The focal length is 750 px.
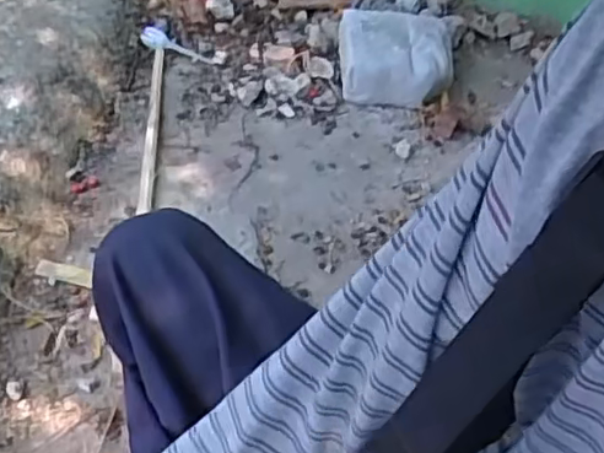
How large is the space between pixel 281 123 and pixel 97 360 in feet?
2.088

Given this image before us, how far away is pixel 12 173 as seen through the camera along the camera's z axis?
1193 millimetres

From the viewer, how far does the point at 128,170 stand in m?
1.347

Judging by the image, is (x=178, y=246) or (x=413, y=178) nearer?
(x=178, y=246)

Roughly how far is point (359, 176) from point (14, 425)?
760mm

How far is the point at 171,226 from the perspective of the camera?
672mm

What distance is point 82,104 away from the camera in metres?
1.372

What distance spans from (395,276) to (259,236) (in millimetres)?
858

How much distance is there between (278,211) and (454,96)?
1.762 feet

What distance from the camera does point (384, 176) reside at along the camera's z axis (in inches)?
56.74

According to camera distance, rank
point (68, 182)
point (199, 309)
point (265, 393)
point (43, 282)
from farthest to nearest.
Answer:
1. point (68, 182)
2. point (43, 282)
3. point (199, 309)
4. point (265, 393)

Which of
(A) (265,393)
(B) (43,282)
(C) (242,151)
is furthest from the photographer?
(C) (242,151)

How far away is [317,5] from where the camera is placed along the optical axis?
1.728 meters

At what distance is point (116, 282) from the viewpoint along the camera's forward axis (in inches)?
25.14

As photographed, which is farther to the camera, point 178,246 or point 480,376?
point 178,246

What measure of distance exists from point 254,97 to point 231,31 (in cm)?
20.8

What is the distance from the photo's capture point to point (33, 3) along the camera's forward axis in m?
1.462

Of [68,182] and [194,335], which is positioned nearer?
[194,335]

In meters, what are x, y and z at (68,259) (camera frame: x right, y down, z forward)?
(-0.368, 0.052, 1.174)

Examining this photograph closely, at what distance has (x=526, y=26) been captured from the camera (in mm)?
1846

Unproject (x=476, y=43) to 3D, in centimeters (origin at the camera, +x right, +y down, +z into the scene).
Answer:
(41.4, -43.3, 178.7)

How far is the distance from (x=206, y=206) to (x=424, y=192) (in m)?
0.415

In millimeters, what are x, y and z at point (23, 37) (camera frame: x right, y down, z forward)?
(-512, -348, 1385)
